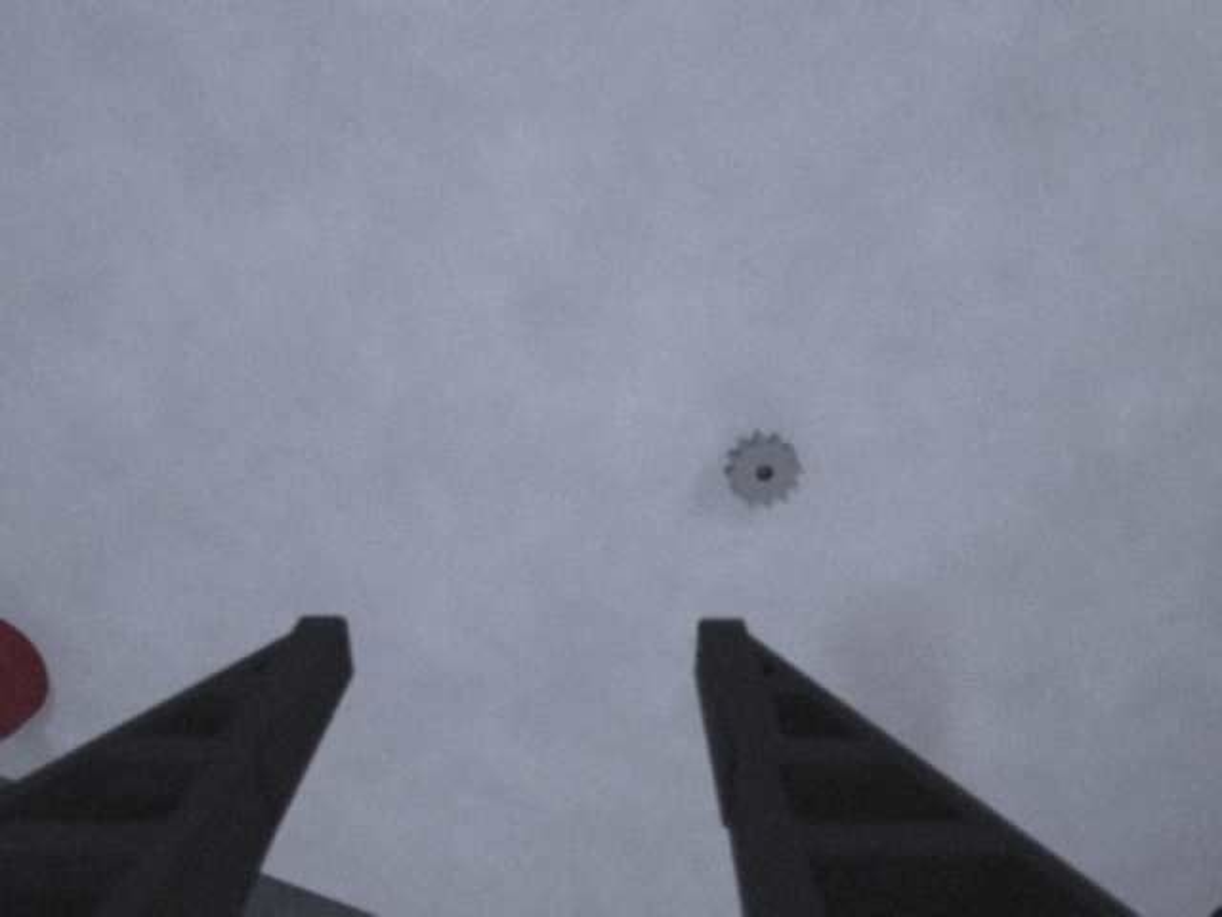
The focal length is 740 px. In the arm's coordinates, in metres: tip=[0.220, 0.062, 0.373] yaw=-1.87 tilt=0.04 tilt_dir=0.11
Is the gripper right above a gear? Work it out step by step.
Gear: at (766, 480)
Going straight down, the gripper lands at: (590, 319)
Gap right in the image ≈ 0.097 m
Gap up in the image ≈ -0.085 m
Image right, in the arm's axes = (cos(yaw), sin(yaw)) = (cos(-1.87), sin(-1.87)) = (-0.295, -0.956)
Image up, in the arm's axes = (-sin(yaw), cos(yaw)) = (0.956, -0.295)
Move = gap right · image right + gap up · image up = 0.097 · (-0.295, -0.956) + (-0.085) · (0.956, -0.295) = (-0.110, -0.068) m
Goal = tip + move = (0.220, 0.062) + (-0.110, -0.068) = (0.110, -0.006) m
Distance to move = √((-0.110)² + (-0.068)²) = 0.129 m
Lined up (within 0.02 m)? 0.129 ≥ 0.02, so no
